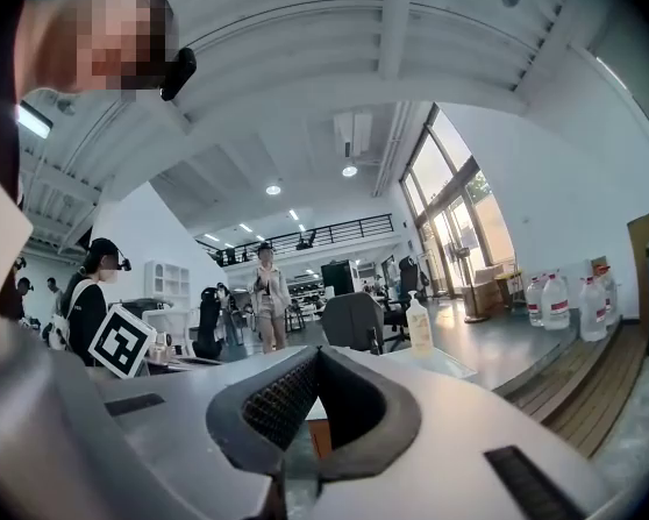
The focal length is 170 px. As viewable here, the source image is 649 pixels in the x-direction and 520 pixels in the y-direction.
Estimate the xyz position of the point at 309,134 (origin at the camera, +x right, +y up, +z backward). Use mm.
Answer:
(-411, 3759, -4597)

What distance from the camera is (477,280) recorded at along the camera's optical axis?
8.709 ft

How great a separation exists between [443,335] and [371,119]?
530.3 cm

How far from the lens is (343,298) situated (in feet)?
3.915

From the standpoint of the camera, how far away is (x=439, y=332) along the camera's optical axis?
225.1 cm

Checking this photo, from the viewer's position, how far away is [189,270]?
3.621 meters

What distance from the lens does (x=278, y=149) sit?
5.019 m

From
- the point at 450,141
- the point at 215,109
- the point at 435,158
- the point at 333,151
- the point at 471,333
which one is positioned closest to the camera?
the point at 215,109

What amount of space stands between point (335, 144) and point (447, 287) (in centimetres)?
543.3

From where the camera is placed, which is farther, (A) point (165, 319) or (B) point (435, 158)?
(B) point (435, 158)

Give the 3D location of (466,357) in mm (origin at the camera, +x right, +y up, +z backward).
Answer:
(1384, -941, -1313)

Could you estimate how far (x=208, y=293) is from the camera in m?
1.919

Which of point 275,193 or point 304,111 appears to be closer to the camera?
point 304,111

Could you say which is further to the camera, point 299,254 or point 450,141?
point 299,254

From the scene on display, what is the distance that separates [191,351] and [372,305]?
1770 millimetres

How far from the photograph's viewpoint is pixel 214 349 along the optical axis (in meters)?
1.812

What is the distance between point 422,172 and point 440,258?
2564 millimetres

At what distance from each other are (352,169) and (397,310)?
5275mm

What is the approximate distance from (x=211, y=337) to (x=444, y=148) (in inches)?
225.46

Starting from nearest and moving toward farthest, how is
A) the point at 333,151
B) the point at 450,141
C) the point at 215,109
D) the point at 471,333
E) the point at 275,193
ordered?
the point at 215,109 → the point at 471,333 → the point at 450,141 → the point at 333,151 → the point at 275,193

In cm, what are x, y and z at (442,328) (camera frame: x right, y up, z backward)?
(182.8, -105.7, -234.4)

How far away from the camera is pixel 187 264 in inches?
142.69

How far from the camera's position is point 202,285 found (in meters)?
4.008
